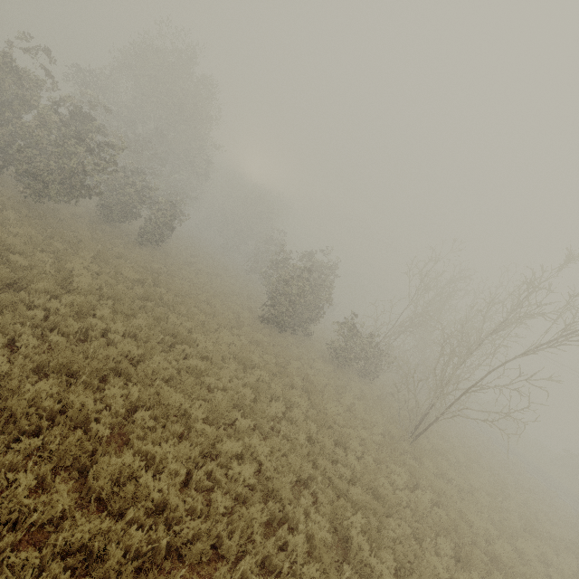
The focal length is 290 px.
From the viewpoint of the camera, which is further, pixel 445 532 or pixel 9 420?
pixel 445 532

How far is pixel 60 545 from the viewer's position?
374 centimetres

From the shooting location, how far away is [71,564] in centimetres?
380

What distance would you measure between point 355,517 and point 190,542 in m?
4.27

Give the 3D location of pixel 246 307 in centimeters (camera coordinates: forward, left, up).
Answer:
(2141, 318, -130)

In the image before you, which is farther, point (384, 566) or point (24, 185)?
point (24, 185)

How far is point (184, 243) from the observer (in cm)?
3412

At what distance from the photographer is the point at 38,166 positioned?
553 inches

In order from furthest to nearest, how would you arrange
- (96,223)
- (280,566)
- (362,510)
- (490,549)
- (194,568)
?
(96,223)
(490,549)
(362,510)
(280,566)
(194,568)

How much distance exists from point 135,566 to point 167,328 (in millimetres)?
8004

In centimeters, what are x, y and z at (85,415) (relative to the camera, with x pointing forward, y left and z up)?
(562, 396, -245)

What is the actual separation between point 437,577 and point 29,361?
10.4 meters

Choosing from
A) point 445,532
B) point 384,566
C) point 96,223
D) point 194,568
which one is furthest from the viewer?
point 96,223

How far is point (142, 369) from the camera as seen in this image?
7887 mm

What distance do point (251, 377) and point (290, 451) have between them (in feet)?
10.3

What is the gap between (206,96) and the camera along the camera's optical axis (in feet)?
92.2

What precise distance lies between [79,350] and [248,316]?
11390 millimetres

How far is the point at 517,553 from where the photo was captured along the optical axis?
10078 mm

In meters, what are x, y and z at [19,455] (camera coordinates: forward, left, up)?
(4.29, 4.00, -2.46)

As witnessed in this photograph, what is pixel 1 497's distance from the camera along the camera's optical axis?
403 centimetres

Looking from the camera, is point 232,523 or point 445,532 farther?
point 445,532

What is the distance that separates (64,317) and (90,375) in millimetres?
2444

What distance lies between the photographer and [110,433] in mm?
5895
